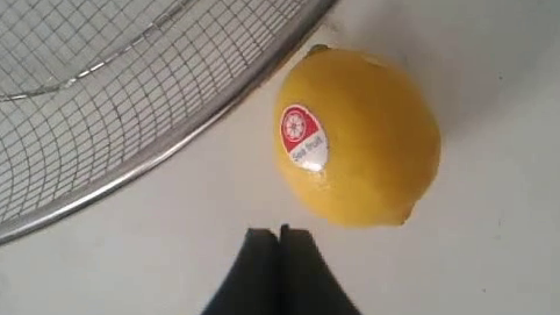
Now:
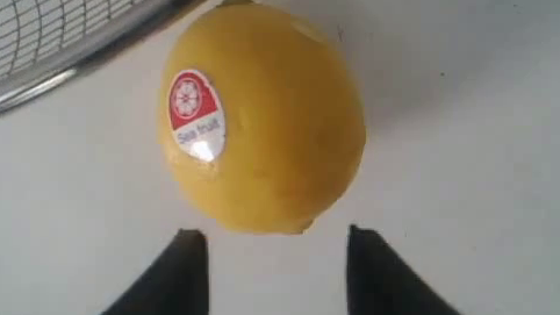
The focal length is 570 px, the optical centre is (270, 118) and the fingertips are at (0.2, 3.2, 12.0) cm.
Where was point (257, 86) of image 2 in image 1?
[345, 106]
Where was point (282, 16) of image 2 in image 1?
[356, 55]
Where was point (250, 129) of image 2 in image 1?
[345, 139]
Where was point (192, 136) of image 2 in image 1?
[303, 153]
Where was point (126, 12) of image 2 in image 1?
[244, 70]
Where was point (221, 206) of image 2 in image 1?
[331, 204]
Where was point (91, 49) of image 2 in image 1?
[229, 94]
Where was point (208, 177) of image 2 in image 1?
[319, 183]
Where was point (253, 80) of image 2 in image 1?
[342, 103]
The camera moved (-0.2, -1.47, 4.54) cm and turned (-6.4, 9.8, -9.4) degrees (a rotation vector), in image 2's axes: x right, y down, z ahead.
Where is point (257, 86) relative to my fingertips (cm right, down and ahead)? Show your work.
In image 1: (345, 106)
Lens distortion: small
Corrected for the turn = (345, 106) rotated by (6.4, -9.8, 9.4) degrees = (254, 47)
Shift in y = 47 - 86 = -39 px
Pixels from centre = 47 - 118 = -71 px
Depth = (focal length × move down - pixels from centre × move ahead) / shift = (570 × (-1.47) - (-71) × 4.54) / (-39) = (-837.9 - (-322.34)) / (-39) = -515.56 / (-39) = 13.2 cm
Right of the camera = (x - centre x) × depth / focal length = (257 - 270) × 13.2 / 570 = -0.3 cm
Down from the camera = (y - centre y) × depth / focal length = (86 - 118) × 13.2 / 570 = -0.7 cm
From the fingertips = (right, down, depth) - fingertips = (-0.3, -0.7, 13.2) - (0.2, 3.2, 12.0) = (-0.5, -3.9, 1.2) cm
Would closing now pinch that exact spot? no
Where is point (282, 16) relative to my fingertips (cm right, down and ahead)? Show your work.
In image 1: (356, 55)
Lens distortion: small, but there's too little parallax to triangulate reliably
Depth ≈ 15.0 cm
Right of the camera = (x - centre x) × depth / focal length = (282 - 270) × 15.0 / 570 = 0.3 cm
Down from the camera = (y - centre y) × depth / focal length = (16 - 118) × 15.0 / 570 = -2.7 cm
From the fingertips = (right, down, depth) - fingertips = (0.3, -2.7, 15.0) - (0.2, 3.2, 12.0) = (0.1, -5.9, 3.0) cm
Would closing now pinch that exact spot? no
